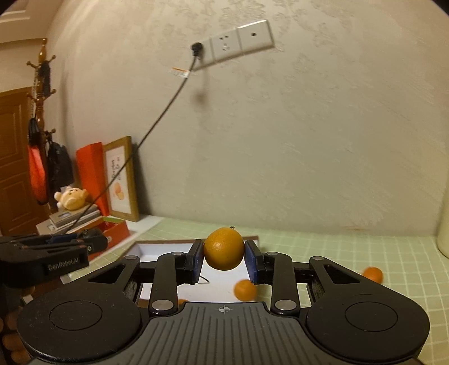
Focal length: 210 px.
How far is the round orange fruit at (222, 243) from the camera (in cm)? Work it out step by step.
Actual size ≈ 2.9 cm
Opposite edges: (221, 227), (225, 270)
Size in pixels = √((225 − 221)² + (270 − 227)²) = 43 px
Depth = focal length × actual size ÷ size in pixels = 210 × 2.9 ÷ 43 = 14.2 cm
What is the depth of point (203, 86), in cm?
56.2
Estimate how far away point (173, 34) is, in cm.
54.1
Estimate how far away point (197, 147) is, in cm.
64.0
